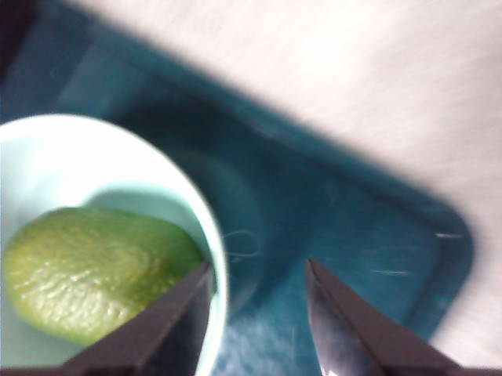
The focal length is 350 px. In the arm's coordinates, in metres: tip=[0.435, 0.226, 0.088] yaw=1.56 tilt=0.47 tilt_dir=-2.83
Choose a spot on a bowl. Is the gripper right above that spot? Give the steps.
Bowl: at (61, 160)
Where the gripper would land: (275, 254)
Gap right in the image ≈ -0.087 m
Gap up in the image ≈ 0.042 m
Image right, in the arm's axes = (cos(yaw), sin(yaw)) = (cos(1.56), sin(1.56)) = (0.011, 1.000)
Image up, in the arm's axes = (-sin(yaw), cos(yaw)) = (-1.000, 0.011)
Move = gap right × image right + gap up × image up = -0.087 × (0.011, 1.000) + 0.042 × (-1.000, 0.011) = (-0.043, -0.087) m
New position = tip + move = (0.435, 0.226) + (-0.043, -0.087) = (0.392, 0.139) m
Distance to move = √((-0.043)² + (-0.087)²) = 0.097 m
Lined up (within 0.02 m)? 0.097 ≥ 0.02, so no
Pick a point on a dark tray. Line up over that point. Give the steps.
Dark tray: at (292, 199)
Where the gripper would land: (275, 254)
Gap right in the image ≈ 0.009 m
Gap up in the image ≈ 0.027 m
Image right, in the arm's axes = (cos(yaw), sin(yaw)) = (cos(1.56), sin(1.56)) = (0.011, 1.000)
Image up, in the arm's axes = (-sin(yaw), cos(yaw)) = (-1.000, 0.011)
Move = gap right × image right + gap up × image up = 0.009 × (0.011, 1.000) + 0.027 × (-1.000, 0.011) = (-0.027, 0.009) m
New position = tip + move = (0.435, 0.226) + (-0.027, 0.009) = (0.408, 0.235) m
Distance to move = √((-0.027)² + 0.009²) = 0.028 m
Lined up already (within 0.02 m)? 0.028 ≥ 0.02, so no
